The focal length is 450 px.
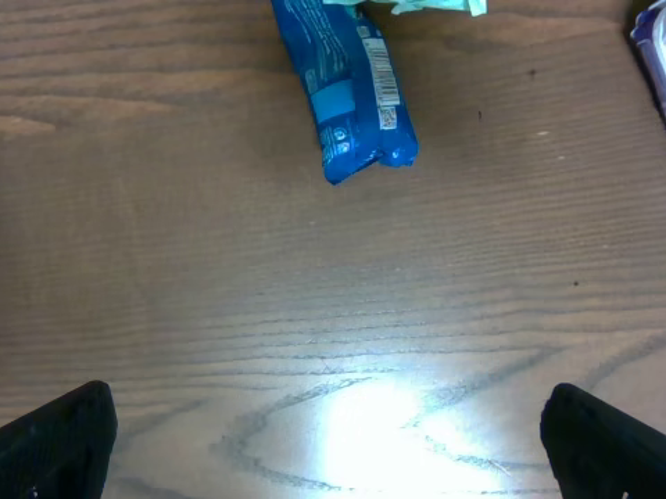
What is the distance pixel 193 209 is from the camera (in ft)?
0.896

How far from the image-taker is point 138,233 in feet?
0.901

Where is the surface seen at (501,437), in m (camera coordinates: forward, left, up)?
(0.278, -0.104, -0.116)

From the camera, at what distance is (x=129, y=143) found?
0.272m

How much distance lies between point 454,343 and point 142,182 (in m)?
0.214

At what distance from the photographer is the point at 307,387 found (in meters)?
0.279

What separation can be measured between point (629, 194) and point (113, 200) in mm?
310

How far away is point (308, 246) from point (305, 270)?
0.015 metres

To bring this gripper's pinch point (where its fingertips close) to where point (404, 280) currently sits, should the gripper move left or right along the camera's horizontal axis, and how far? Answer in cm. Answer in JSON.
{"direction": "right", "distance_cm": 4.6}

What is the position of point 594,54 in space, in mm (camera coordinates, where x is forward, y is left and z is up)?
(263, -152, 114)

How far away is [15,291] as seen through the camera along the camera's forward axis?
0.915 feet

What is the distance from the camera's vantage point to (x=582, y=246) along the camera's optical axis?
269 millimetres

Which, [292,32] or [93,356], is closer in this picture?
[292,32]

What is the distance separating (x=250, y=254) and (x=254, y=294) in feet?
0.081

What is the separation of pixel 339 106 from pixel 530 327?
17.3 cm

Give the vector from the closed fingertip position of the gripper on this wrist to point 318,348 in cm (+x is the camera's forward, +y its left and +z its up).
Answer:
(18.2, 0.6, -2.7)

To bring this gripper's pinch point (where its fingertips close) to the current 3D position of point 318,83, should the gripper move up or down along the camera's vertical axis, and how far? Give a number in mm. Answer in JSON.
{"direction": "up", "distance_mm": 121}

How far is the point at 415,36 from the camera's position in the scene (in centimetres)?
26.4

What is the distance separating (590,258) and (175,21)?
0.286m

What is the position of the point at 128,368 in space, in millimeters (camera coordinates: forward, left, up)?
(281, 129, -75)

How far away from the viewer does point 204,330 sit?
278 mm

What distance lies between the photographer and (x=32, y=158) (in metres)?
0.273

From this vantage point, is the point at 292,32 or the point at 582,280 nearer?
the point at 292,32

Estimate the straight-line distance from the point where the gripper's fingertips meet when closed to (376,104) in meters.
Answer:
0.177
